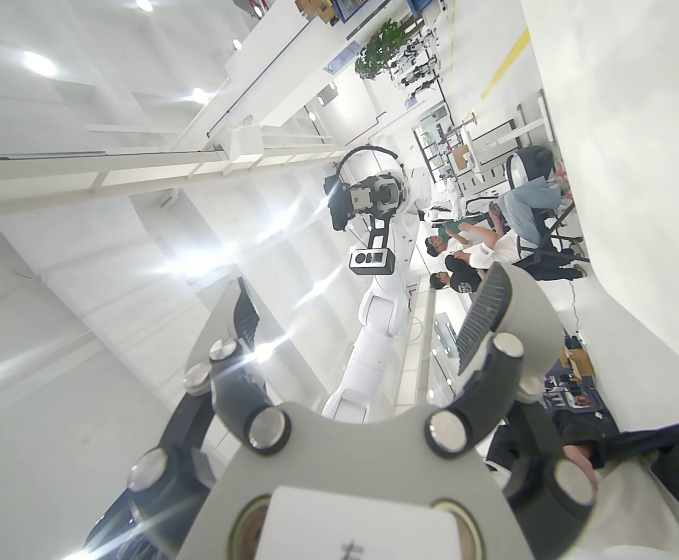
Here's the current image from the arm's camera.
1. How much distance separates the camera from the surface at (203, 136) (feet)? Digits only.
15.2
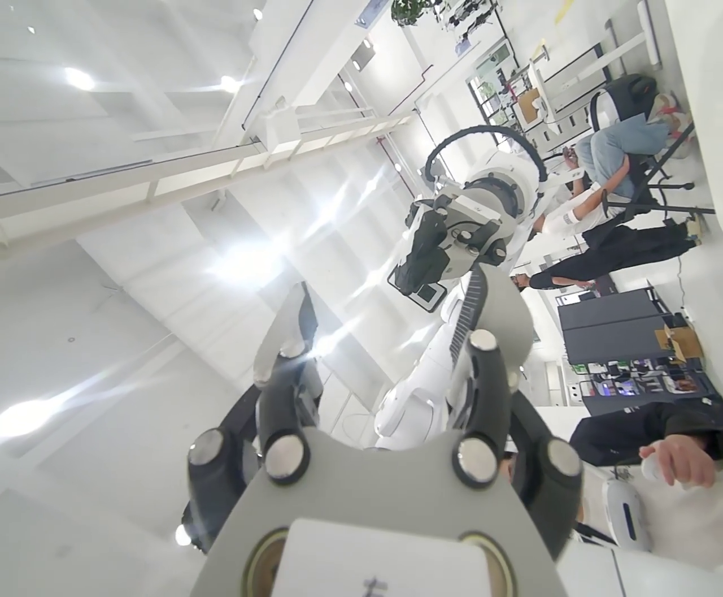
2. How much distance separates the camera from the surface at (120, 112) (feet)? Digits only.
11.9
